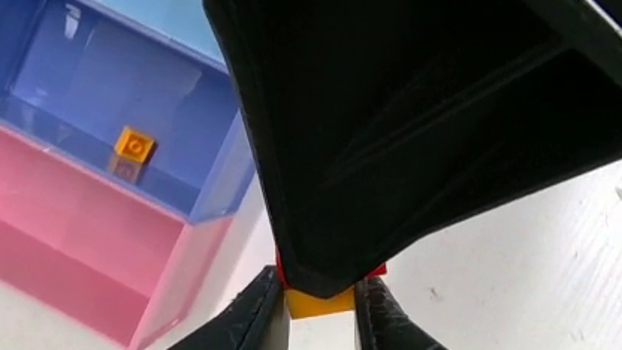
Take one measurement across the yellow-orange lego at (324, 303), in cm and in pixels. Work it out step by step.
True size ≈ 1.3 cm
Opposite edges: (287, 303), (353, 303)
Size in pixels = 353 - 287 = 66 px
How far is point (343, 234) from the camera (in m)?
0.110
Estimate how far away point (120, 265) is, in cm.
35.8
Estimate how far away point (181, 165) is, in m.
0.350
